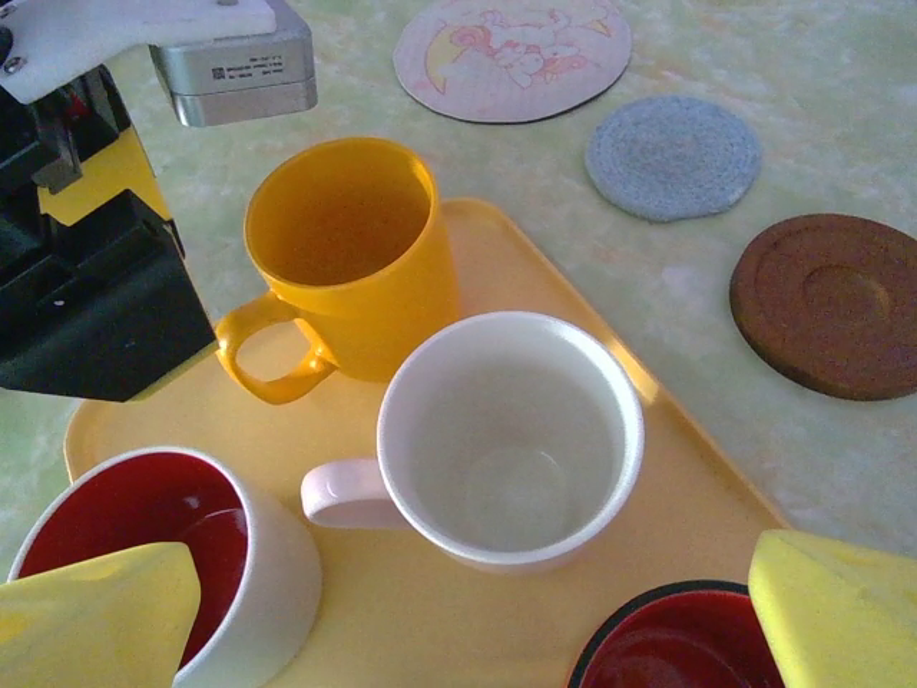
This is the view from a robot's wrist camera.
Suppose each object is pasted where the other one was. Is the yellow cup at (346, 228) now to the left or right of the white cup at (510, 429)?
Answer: right
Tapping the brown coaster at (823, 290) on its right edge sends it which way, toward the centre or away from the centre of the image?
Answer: toward the centre
